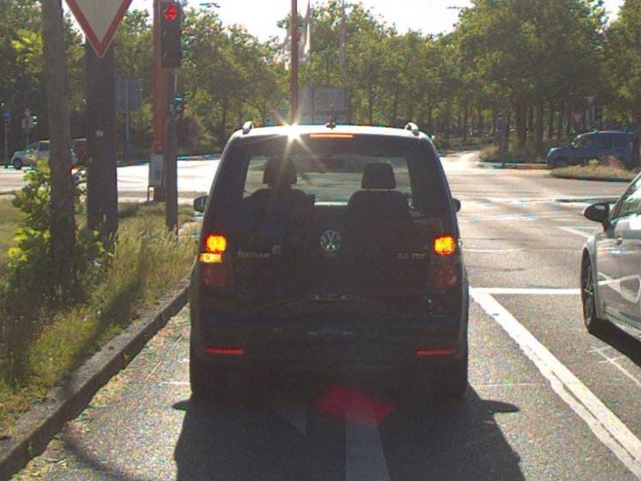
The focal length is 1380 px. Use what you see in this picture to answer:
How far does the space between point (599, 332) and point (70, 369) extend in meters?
4.96

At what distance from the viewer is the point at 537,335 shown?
1126 centimetres

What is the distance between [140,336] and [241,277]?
2453 millimetres

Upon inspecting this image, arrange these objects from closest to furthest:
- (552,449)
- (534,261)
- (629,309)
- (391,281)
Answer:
(552,449)
(391,281)
(629,309)
(534,261)

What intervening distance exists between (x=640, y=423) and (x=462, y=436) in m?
1.05

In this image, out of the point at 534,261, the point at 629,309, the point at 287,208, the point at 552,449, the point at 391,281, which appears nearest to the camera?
the point at 552,449

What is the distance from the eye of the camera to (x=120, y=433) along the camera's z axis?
7.62 m

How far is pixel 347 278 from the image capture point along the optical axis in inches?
317

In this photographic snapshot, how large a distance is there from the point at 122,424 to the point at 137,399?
73cm

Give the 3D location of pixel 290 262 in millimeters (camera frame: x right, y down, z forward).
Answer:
(-168, 115, 7794)

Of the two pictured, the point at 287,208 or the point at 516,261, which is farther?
the point at 516,261

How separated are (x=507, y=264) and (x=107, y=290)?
6.91 metres

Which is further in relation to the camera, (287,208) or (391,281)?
(287,208)

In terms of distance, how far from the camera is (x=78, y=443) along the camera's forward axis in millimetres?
7140

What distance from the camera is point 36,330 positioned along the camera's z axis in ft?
30.4

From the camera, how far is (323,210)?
9868 mm

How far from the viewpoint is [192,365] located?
9.82 m

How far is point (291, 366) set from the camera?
8.20 metres

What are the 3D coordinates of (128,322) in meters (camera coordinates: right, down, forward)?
(-1.49, 0.60, 10.83)

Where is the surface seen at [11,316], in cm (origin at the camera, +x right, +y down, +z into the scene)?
(-229, 53, 1033)

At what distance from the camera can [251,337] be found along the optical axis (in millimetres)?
7994

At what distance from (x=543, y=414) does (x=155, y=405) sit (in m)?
2.27

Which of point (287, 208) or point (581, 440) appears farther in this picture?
point (287, 208)
